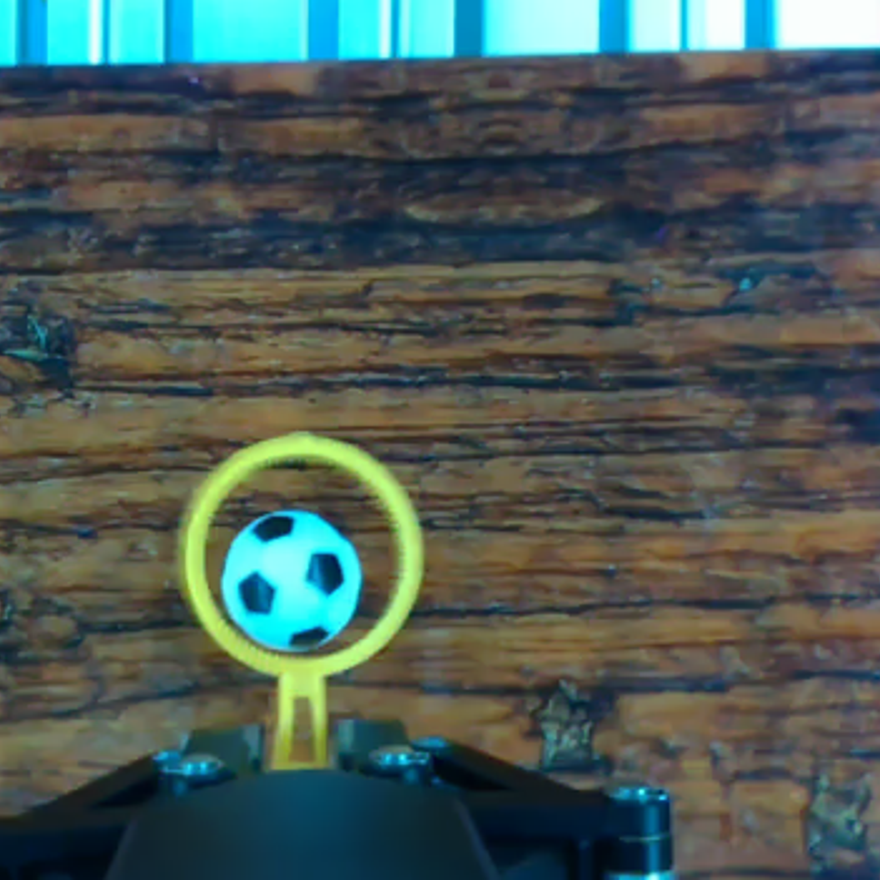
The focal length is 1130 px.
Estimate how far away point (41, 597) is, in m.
0.31
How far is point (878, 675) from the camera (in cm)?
30.7
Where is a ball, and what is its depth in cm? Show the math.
Pixel: (292, 580)
Edges: (240, 531), (339, 630)
Apparent span = √((339 - 240)² + (630 - 531)²) = 140 px
Physical span ≈ 3.5 cm
Distance = focal length × physical span / apparent span = 1130 × 3.5 / 140 = 28.2 cm
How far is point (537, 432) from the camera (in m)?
0.31
